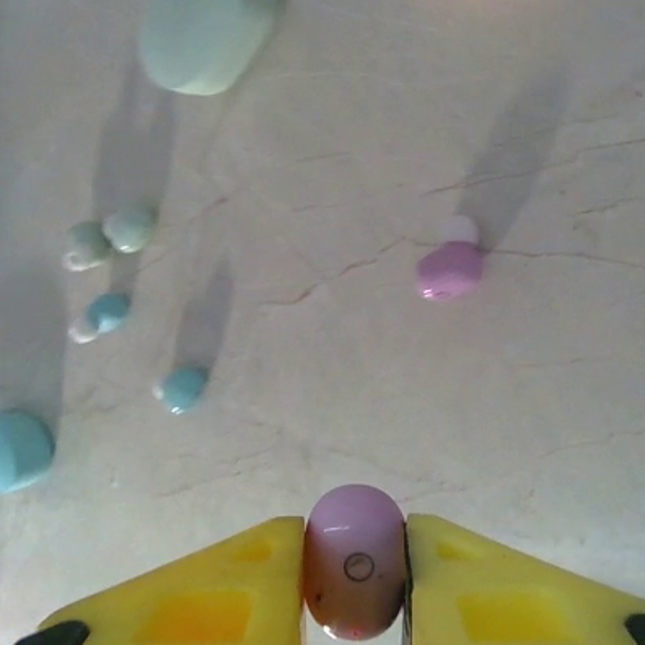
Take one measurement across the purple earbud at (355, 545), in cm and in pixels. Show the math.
Physical span ≈ 2.0 cm
Edges: (355, 484), (355, 639)
Span in pixels = 639 − 484 = 155 px
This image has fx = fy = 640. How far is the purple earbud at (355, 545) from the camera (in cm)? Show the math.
Depth = focal length × physical span / span in pixels = 640 × 2.0 / 155 = 8.3 cm
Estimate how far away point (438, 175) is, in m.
0.206
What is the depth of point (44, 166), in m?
0.321
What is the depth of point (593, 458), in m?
0.190
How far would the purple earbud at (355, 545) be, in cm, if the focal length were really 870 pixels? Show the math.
Depth = focal length × physical span / span in pixels = 870 × 2.0 / 155 = 11.2 cm
